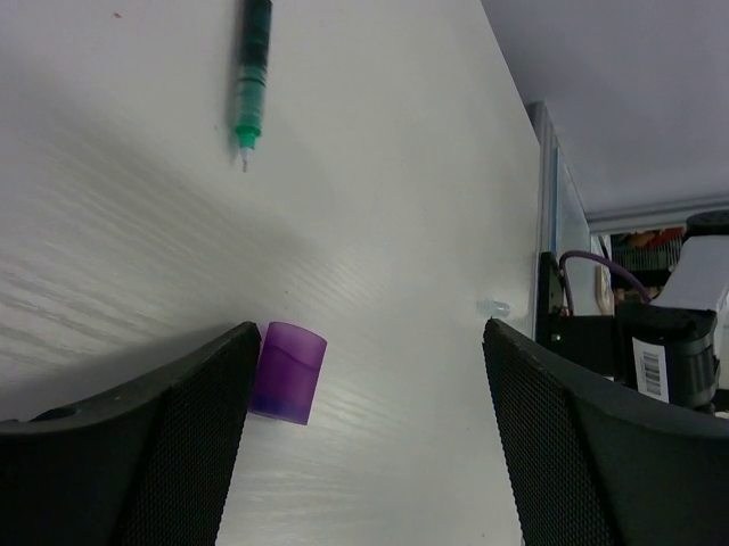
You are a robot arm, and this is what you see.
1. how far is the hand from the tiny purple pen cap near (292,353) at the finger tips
0.025 m.
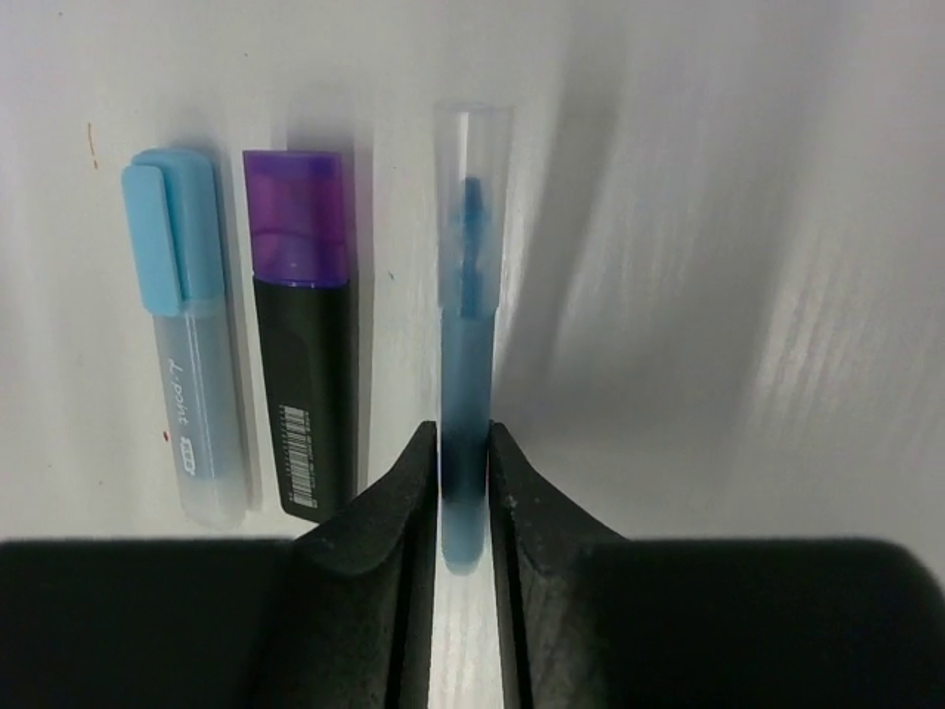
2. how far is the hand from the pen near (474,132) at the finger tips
0.074 m.
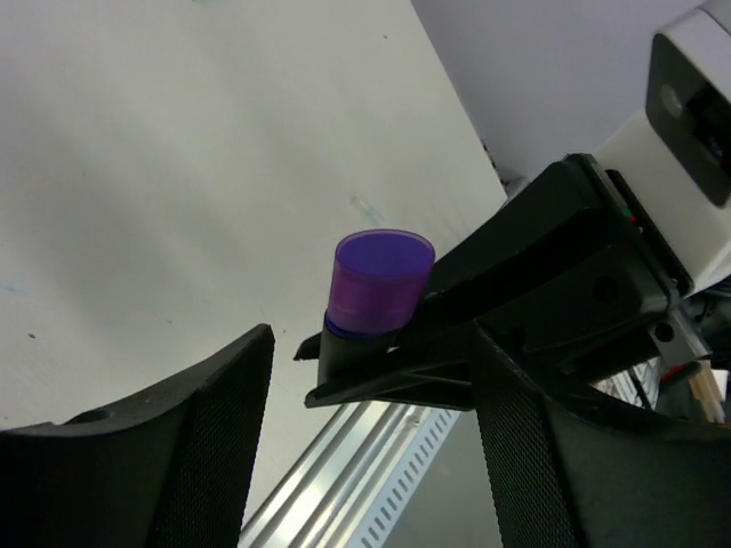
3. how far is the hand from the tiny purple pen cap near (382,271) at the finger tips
0.043 m.
